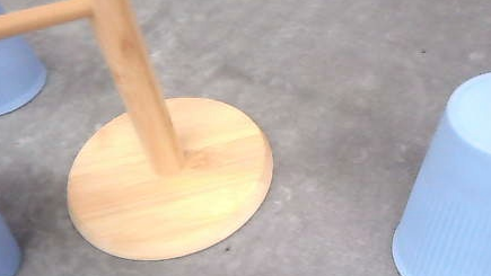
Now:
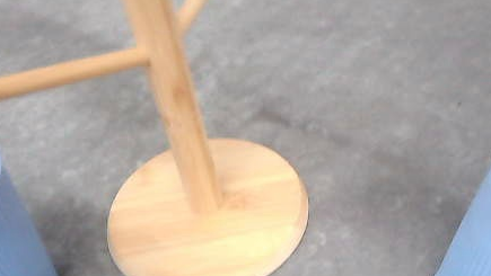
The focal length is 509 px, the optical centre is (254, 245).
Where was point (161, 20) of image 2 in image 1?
out of view
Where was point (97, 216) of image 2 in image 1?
[57, 183]
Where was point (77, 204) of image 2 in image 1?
[35, 171]
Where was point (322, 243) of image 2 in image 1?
[287, 198]
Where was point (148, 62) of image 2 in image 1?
[91, 13]
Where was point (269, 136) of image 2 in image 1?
[231, 93]
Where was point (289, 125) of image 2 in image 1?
[252, 81]
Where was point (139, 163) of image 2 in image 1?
[97, 127]
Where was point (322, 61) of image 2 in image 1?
[284, 13]
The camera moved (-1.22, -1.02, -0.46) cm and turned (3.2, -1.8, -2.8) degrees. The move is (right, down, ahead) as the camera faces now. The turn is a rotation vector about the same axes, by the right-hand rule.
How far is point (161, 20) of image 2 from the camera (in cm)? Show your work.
In image 1: out of view, so can't triangulate
Depth by eye ≈ 25.5 cm
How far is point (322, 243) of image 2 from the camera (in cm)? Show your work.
In image 1: (287, 198)
Lens distortion: small
With the camera's turn undone = (287, 198) rotated by (-3.2, 1.8, 2.8) degrees = (305, 229)
Parallax in x = 305 - 322 = -17 px
Pixels from centre = 305 - 254 = 51 px
Depth = (focal length × move right - pixels from centre × move ahead) / parallax = (509 × (-1.22) - 51 × (-0.46)) / (-17) = (-620.98 - (-23.46)) / (-17) = -597.52 / (-17) = 35.1 cm
